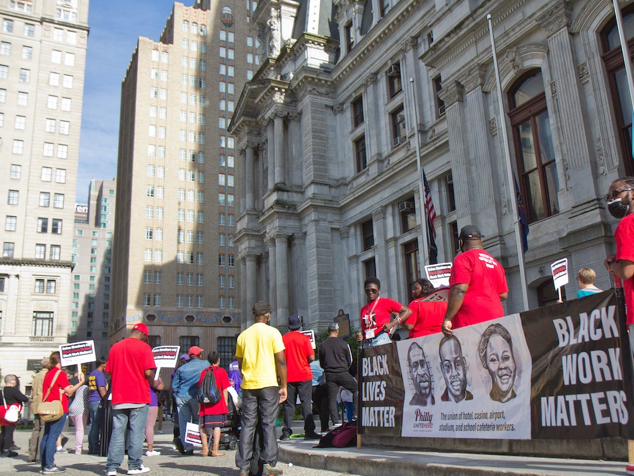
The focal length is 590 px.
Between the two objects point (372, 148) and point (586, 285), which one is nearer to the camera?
point (586, 285)

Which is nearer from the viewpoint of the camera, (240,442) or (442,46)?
(240,442)

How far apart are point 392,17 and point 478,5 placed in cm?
1154

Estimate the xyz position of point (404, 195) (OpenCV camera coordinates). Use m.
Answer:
(4.47, -2.14, 29.63)

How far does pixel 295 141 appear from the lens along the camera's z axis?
38.0 metres

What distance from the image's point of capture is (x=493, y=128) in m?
19.5

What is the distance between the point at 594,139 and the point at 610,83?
1.59m

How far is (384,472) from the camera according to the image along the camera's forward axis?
6.44 metres

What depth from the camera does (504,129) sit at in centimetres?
1728

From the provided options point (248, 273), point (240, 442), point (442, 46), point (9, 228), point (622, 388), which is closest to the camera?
point (622, 388)

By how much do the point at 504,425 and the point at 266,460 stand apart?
3.00 m

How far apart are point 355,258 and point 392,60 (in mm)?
11141

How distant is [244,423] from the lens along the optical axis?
24.3 ft

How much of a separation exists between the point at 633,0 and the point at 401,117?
16.2m

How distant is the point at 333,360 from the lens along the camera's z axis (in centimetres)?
1074

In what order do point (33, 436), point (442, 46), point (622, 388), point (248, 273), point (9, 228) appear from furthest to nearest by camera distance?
point (9, 228) > point (248, 273) > point (442, 46) > point (33, 436) > point (622, 388)

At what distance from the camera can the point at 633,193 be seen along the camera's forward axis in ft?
16.4

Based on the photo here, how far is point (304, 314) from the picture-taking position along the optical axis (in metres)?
35.5

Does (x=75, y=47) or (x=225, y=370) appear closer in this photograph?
(x=225, y=370)

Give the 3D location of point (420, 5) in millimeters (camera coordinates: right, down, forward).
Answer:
(5197, -11662, 29253)

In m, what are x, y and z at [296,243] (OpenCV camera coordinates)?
(-1.22, 0.33, 36.30)

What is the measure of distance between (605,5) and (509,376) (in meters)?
14.2

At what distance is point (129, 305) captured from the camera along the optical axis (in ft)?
261
